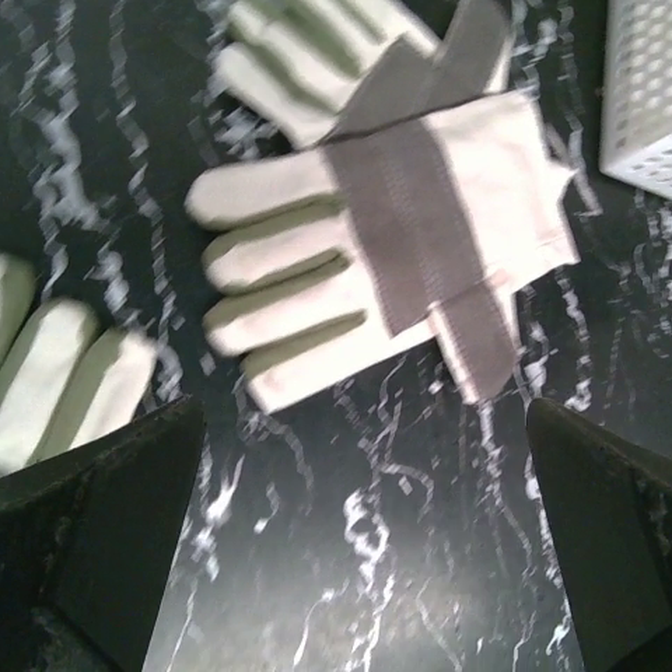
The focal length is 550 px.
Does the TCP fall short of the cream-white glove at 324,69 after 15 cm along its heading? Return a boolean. true
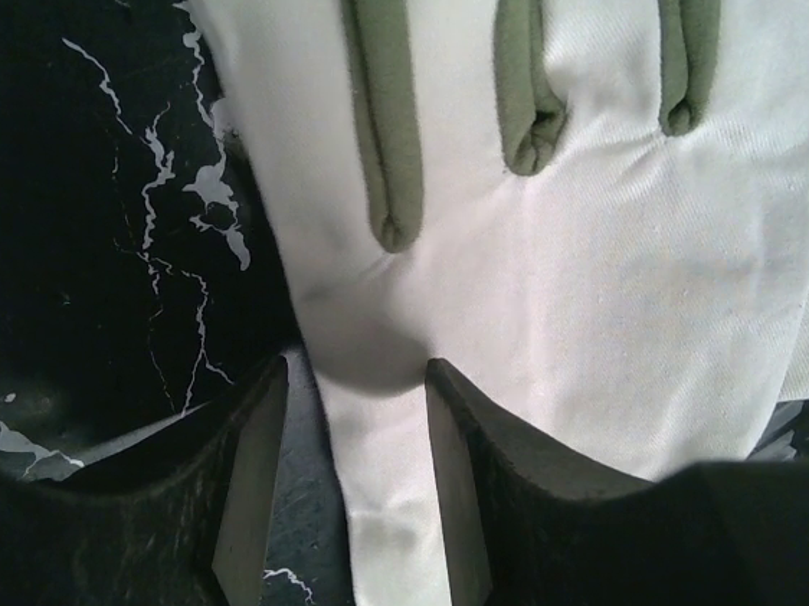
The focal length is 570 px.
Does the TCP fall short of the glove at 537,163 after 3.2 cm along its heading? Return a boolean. true
